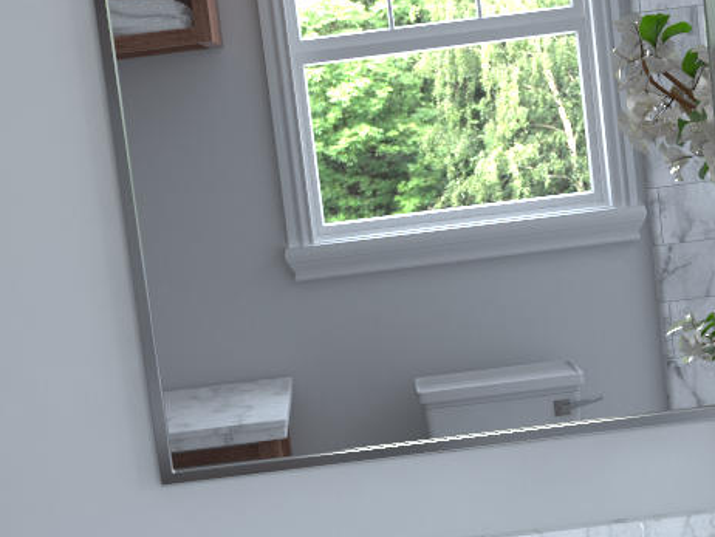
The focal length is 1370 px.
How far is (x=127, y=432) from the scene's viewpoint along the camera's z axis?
5.28 feet

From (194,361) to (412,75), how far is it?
0.41m

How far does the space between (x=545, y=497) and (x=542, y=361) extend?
17 cm

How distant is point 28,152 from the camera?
1.57 metres

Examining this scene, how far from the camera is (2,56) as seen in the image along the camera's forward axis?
1555mm

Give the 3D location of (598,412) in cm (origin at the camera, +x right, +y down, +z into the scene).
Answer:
(28, 17, 159)

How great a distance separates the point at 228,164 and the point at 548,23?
0.39 m

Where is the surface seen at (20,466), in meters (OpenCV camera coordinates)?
(-0.40, 0.23, 1.61)

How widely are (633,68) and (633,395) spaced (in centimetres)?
37

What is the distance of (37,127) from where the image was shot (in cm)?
157

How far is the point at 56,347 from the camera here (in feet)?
5.24

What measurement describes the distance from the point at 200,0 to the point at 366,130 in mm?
235

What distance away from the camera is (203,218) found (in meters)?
1.56

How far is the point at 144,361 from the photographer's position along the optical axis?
5.15ft

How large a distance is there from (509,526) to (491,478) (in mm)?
63

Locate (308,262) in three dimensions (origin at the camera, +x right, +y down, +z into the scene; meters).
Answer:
(-0.06, -0.01, 1.56)

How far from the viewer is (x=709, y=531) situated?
1.62m

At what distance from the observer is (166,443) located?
1.58 metres
